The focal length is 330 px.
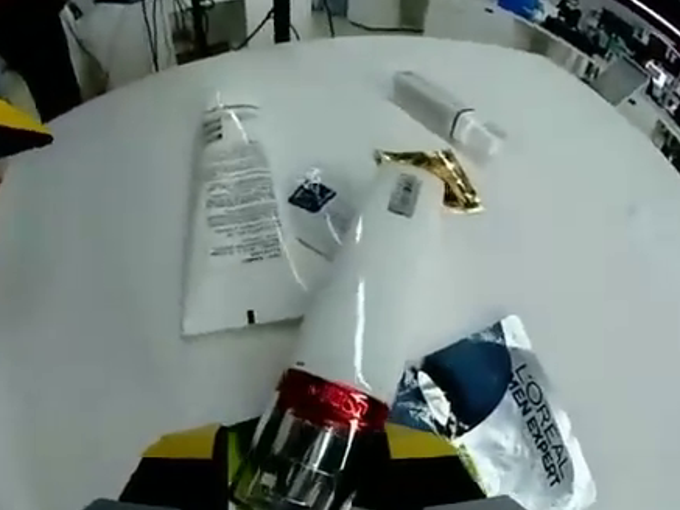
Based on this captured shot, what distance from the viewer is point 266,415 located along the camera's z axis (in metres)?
0.10

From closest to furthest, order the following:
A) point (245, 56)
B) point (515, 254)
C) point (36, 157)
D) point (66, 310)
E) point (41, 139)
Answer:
point (41, 139) < point (66, 310) < point (515, 254) < point (36, 157) < point (245, 56)

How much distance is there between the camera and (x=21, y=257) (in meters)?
0.15

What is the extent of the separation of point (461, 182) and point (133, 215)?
0.22 metres

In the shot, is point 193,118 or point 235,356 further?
point 193,118

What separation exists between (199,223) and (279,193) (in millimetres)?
57

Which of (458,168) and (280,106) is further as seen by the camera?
(280,106)

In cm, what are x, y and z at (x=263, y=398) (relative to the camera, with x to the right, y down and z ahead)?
(-3.1, 5.9, 12.5)

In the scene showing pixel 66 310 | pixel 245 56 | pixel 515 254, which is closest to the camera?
pixel 66 310

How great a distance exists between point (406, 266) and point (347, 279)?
0.03 meters

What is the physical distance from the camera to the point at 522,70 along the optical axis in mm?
486

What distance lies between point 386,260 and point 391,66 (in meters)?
0.33

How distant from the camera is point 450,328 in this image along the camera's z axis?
153mm

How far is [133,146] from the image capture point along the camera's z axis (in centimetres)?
22.4

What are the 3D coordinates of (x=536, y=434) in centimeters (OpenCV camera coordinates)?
(9.7, 8.1, 12.0)

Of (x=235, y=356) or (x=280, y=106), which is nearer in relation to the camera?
(x=235, y=356)

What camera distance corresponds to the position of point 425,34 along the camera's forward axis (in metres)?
2.26

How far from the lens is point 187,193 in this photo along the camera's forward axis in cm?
19.2

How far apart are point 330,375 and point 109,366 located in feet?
0.36

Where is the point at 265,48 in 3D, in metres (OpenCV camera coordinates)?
(-0.090, -0.279, 0.372)

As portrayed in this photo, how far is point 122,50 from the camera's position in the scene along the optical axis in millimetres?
1046

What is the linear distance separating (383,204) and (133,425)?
0.15 m

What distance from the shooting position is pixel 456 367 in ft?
0.46
